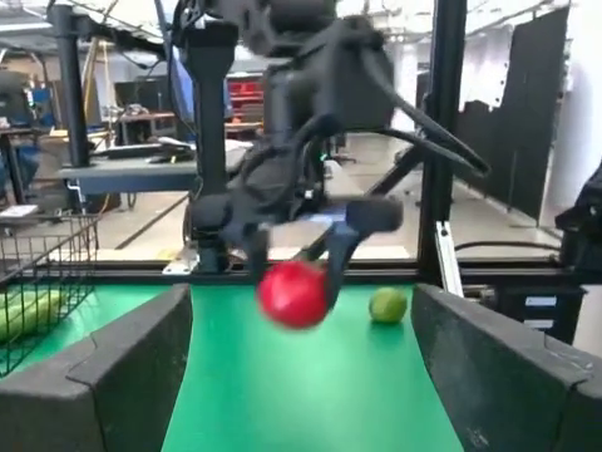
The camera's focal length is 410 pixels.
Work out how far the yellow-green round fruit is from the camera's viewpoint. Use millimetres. 539 mm or so.
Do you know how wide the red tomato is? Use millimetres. Approximately 62 mm.
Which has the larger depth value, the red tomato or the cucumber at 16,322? The cucumber is more distant.
